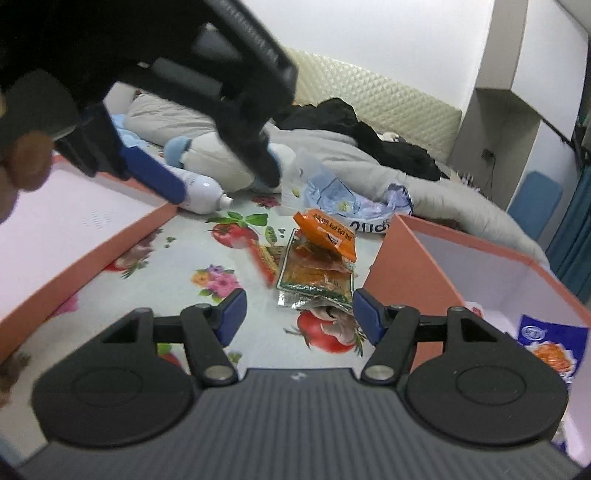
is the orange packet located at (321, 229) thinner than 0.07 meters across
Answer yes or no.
Yes.
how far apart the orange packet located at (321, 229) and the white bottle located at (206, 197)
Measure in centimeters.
17.5 centimeters.
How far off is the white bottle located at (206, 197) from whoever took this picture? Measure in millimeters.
390 millimeters.
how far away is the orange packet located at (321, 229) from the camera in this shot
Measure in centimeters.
36.2 centimeters.
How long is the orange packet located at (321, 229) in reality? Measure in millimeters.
93 millimeters.
